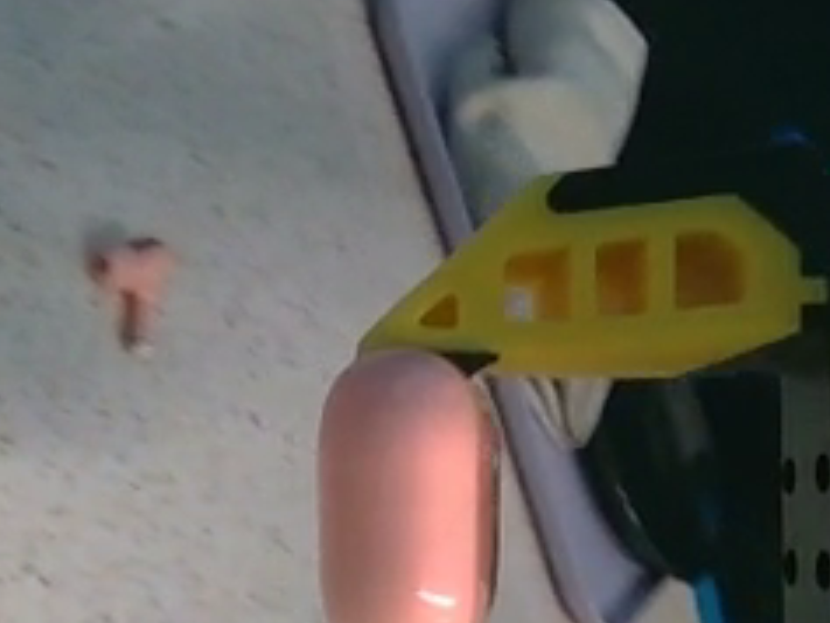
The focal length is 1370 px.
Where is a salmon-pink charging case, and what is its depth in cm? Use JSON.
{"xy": [411, 442], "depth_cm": 17.4}
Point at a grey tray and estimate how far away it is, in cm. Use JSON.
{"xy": [432, 1], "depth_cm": 59.6}
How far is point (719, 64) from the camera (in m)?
0.791
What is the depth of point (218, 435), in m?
0.404
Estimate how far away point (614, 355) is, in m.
0.192
